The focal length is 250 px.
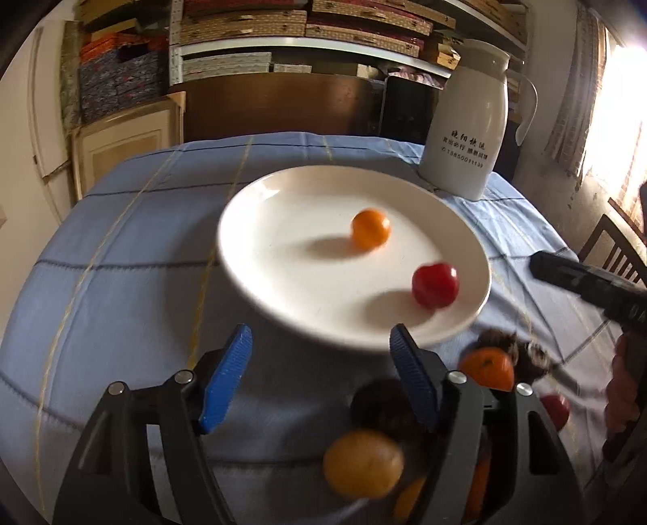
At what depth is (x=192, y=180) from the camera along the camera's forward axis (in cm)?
32.6

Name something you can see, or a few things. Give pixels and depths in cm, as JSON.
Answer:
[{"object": "blue tablecloth", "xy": [121, 291], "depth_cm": 17.5}, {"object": "white plate", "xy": [243, 259], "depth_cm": 18.9}, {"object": "small orange", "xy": [371, 228], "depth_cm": 22.1}, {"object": "red apple", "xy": [435, 285], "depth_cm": 17.3}]

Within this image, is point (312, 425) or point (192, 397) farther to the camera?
point (312, 425)

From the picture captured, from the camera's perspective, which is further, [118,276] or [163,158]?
[163,158]

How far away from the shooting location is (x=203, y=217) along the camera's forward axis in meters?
0.261

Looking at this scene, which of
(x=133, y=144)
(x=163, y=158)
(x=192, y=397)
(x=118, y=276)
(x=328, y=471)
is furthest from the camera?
(x=133, y=144)

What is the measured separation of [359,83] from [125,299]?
114.7cm

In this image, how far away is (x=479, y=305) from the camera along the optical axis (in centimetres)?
15.7

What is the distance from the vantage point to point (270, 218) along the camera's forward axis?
24.8 centimetres

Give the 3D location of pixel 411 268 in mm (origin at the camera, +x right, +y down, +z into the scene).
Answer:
(86, 2, 223)

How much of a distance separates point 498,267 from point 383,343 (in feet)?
0.737

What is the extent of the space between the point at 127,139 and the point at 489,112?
1.245m

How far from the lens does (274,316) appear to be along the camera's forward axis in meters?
0.139

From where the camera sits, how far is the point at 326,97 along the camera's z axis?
2.944 feet

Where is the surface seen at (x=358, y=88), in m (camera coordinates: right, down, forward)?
(0.168, -0.787, 0.886)

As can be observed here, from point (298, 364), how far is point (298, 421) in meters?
0.039

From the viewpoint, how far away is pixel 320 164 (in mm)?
401

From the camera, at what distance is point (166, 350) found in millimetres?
148
